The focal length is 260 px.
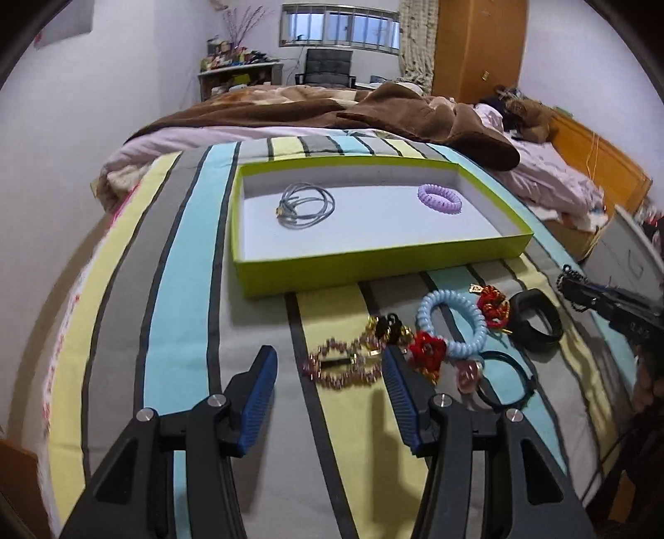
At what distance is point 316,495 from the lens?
90 millimetres

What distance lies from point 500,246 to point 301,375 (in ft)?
0.66

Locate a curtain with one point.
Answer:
(415, 45)

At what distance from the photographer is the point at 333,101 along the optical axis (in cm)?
68.9

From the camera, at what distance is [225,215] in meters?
0.22

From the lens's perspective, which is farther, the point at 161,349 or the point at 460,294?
the point at 460,294

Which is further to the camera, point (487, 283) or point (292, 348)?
point (487, 283)

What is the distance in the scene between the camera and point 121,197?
0.47 metres

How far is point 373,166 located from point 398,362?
24.1 cm

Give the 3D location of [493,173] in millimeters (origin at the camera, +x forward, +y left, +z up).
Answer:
(564, -472, 320)

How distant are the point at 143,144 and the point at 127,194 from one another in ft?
0.44

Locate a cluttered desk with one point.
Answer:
[236,72]

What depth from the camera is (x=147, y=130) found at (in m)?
0.47

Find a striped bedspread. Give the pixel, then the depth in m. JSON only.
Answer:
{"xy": [124, 314], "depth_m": 0.142}

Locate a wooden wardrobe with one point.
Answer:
(477, 45)

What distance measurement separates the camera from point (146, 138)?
0.45 m

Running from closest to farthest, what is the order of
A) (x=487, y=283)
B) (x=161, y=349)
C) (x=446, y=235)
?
(x=161, y=349)
(x=487, y=283)
(x=446, y=235)

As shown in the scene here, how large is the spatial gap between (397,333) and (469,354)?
0.164 feet

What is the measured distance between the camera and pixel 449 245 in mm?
173

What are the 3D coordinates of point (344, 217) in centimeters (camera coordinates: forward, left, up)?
(22.7, -1.5, 6.2)

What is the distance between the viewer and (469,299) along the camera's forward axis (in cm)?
16.6
